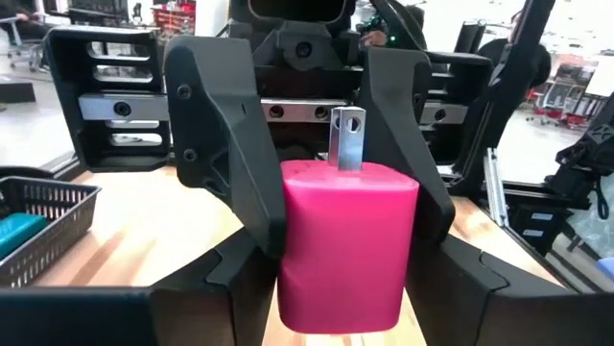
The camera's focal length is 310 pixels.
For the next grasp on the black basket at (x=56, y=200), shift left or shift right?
left
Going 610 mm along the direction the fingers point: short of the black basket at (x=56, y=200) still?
no
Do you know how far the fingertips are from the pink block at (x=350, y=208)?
about 35 mm
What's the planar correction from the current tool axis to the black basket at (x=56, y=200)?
left: 339 mm, down: 111 mm
